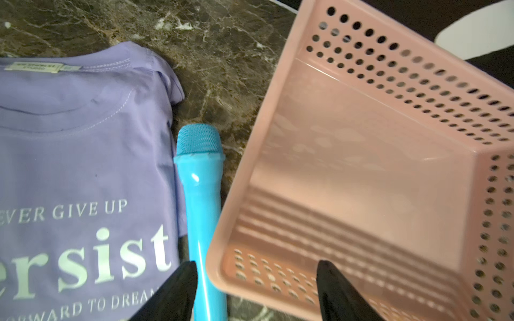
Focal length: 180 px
Q1. lateral/vertical alignment correction for the blue microphone at column 199, row 159
In centimetres, please. A rough figure will do.
A1. left by 5 cm; up by 2 cm

Q2. In the approach direction, what's the distance between the fingertips and the blue microphone at column 199, row 159? In centimetres, please. A rough figure will do.
A2. 8 cm

Q3. Looking at the gripper, is the light blue t-shirt at column 93, row 212 off to its left or its right?
A3. left

Q4. The pink basket at column 373, row 184 left of the gripper? Write 1 for yes and 0 for no.
A4. 0

Q5. Along the approach axis only, how far from the fingertips to the pink basket at column 373, row 184? In centimetres, please. A rough figure will do.
A5. 14 cm

Q6. From the tips of the fingers, how far forward along the approach axis is the light blue t-shirt at column 93, row 212? In centimetres, please. A rough figure will do.
A6. 7 cm

